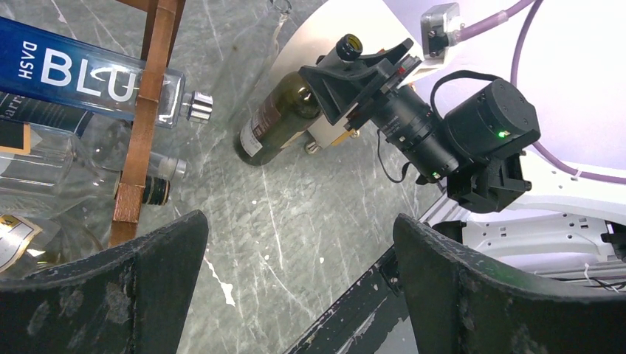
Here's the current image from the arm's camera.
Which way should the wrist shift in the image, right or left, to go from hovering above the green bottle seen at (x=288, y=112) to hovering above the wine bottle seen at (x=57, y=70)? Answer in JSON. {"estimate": "left"}
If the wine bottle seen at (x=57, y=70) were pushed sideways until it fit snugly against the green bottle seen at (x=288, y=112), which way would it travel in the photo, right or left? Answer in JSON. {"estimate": "right"}
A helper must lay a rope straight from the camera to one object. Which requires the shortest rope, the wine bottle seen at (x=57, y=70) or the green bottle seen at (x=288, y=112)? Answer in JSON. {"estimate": "the wine bottle"}
